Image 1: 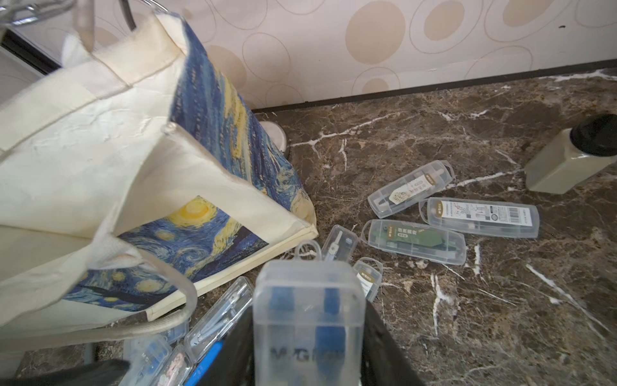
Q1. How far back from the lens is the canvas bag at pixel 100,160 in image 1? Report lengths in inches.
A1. 10.7

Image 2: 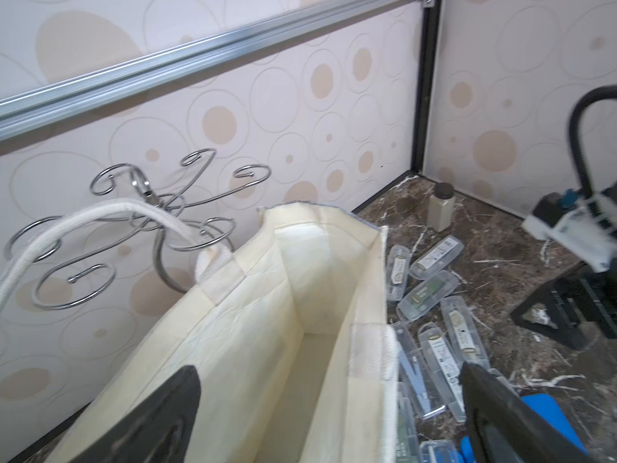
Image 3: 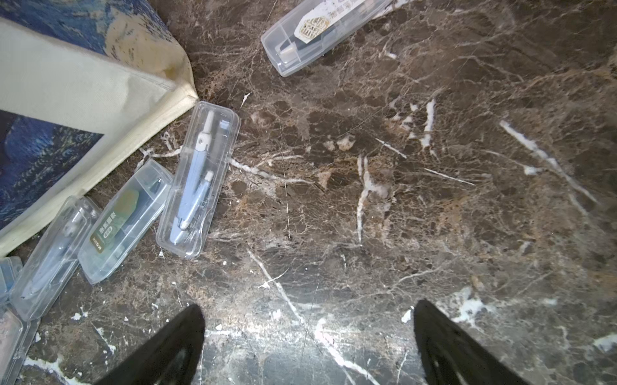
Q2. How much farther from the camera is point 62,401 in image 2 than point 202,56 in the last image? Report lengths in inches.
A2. 10.6

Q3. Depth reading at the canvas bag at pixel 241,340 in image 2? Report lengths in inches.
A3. 12.0

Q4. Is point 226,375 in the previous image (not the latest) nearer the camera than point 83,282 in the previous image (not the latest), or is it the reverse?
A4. point 226,375 in the previous image (not the latest)

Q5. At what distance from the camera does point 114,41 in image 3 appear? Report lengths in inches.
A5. 6.2

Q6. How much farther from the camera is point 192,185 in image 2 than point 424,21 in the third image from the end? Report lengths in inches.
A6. 4.3

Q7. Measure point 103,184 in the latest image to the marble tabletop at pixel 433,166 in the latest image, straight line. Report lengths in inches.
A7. 13.6

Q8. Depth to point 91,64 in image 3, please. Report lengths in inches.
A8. 5.5

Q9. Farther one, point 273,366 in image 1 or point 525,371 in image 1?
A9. point 525,371 in image 1

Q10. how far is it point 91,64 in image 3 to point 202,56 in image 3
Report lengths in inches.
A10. 4.4

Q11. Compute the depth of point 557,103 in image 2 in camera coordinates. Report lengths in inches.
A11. 18.9

